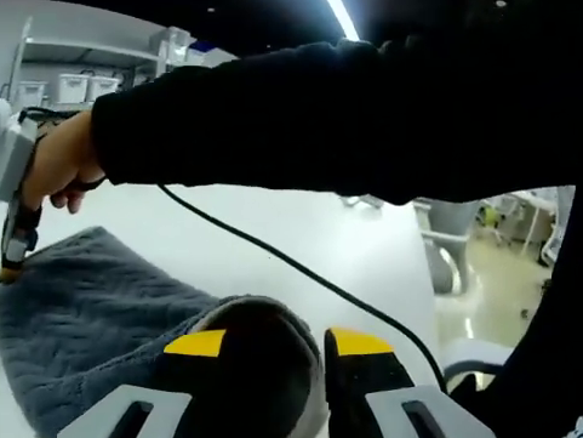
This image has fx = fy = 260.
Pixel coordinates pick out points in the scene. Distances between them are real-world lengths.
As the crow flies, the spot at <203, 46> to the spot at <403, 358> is 4.2 meters.
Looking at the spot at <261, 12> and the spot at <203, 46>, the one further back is the spot at <203, 46>.
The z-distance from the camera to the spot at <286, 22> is 2.9 meters.
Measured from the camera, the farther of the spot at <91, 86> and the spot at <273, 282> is the spot at <91, 86>.
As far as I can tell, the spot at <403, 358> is 0.2 meters from the camera.
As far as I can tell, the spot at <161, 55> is 2.0 meters from the camera.
